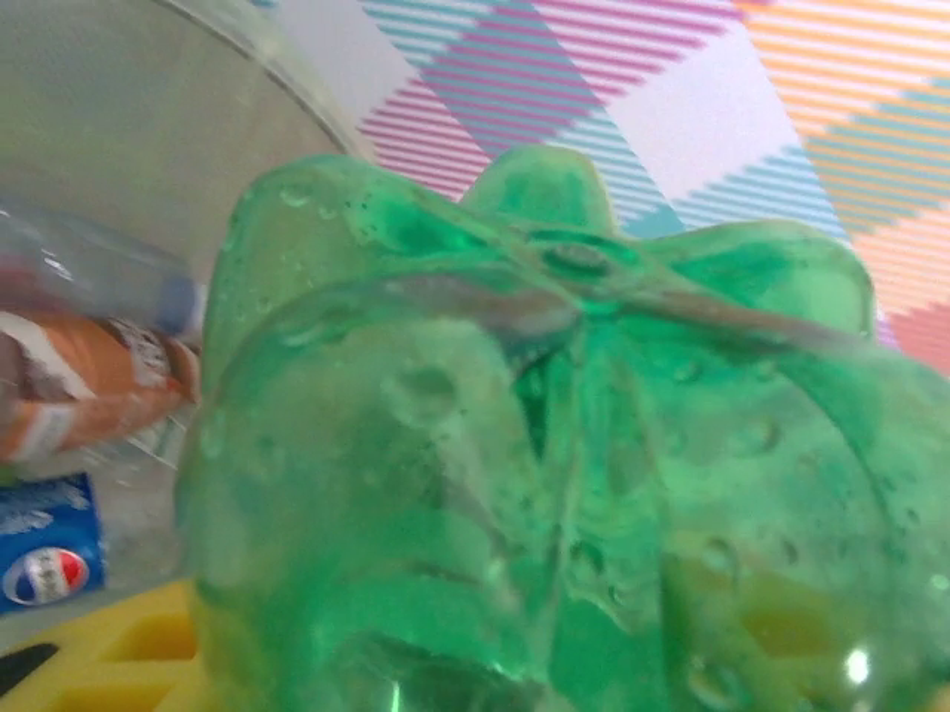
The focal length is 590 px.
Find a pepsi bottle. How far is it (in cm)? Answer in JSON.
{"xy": [52, 556], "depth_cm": 24.4}
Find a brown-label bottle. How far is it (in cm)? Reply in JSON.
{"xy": [91, 386], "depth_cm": 23.5}
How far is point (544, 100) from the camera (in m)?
0.378
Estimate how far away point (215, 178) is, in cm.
29.6
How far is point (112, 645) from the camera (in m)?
0.062
